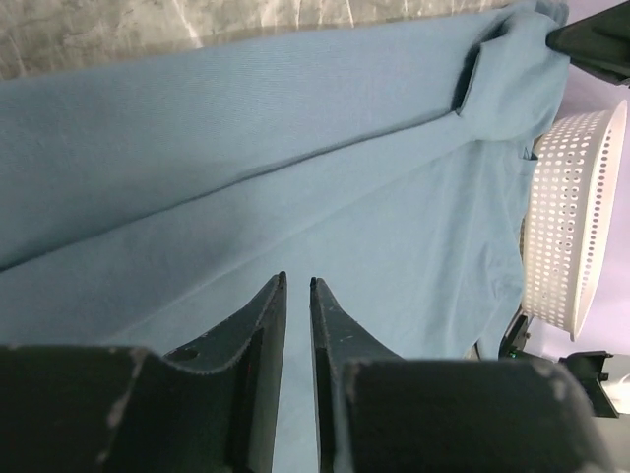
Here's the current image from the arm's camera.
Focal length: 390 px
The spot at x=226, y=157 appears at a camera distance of 18 centimeters.
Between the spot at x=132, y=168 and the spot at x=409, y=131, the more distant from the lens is the spot at x=409, y=131.
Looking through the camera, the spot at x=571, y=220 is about 51 centimeters away.
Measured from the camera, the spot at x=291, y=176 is 21 centimeters away.
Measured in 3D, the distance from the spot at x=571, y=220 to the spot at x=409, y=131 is 35 centimeters.
